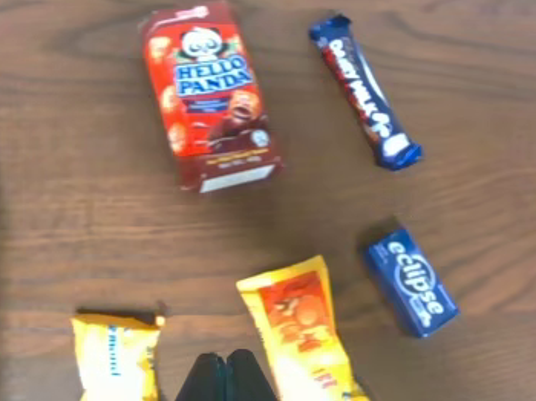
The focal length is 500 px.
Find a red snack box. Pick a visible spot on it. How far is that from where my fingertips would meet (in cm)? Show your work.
Where the fingertips would meet: at (216, 391), depth ≈ 9.5 cm
Red snack box: at (202, 75), depth ≈ 36.9 cm
Forward = object depth - fingertip depth = 36.9 - 9.5 = 27.4 cm
Right of the fingertips ≈ -1.0 cm
Down from the fingertips ≈ -13.4 cm
Straight-line distance = sqrt(forward^2 + right^2 + down^2) = sqrt(27.4^2 + (-1.0)^2 + (-13.4)^2) = 30.5 cm
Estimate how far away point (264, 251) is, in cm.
38.1
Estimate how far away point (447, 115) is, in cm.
44.7
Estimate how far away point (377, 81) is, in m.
0.445
